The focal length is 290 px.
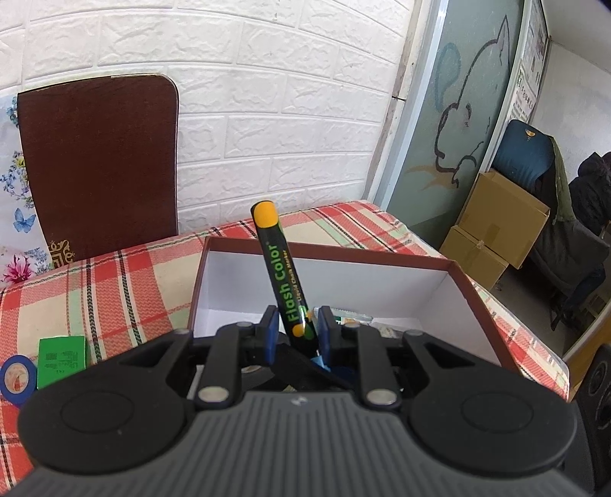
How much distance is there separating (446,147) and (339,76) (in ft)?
1.851

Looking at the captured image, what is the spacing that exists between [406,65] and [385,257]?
481 mm

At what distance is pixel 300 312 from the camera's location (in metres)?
0.137

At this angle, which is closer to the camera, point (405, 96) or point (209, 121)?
point (209, 121)

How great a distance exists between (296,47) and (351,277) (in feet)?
1.142

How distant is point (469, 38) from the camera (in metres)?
0.557

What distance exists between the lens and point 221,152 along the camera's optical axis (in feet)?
1.316

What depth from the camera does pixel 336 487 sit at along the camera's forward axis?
35mm

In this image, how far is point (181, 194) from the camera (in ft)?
1.302

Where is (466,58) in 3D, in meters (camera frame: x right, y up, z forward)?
(0.510, 0.562, 0.604)

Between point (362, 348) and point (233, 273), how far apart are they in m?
0.201

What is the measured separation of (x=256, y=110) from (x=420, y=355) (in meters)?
0.409

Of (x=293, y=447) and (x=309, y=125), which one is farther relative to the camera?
(x=309, y=125)

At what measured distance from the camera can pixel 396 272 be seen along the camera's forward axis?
29.4cm

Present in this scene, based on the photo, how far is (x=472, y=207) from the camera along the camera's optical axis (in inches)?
40.70

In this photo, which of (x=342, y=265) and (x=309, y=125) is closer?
(x=342, y=265)

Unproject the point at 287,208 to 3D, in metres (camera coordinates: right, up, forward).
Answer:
(-0.017, 0.074, 0.559)

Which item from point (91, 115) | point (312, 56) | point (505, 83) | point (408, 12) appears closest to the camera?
point (91, 115)

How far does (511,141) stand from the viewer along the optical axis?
3.374 feet

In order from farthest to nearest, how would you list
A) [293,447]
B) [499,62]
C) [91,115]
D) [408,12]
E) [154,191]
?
[499,62], [408,12], [154,191], [91,115], [293,447]

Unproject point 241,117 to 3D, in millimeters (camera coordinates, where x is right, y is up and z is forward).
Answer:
(-81, 189, 386)

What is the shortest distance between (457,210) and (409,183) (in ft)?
2.253

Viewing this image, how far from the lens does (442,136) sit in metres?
0.757
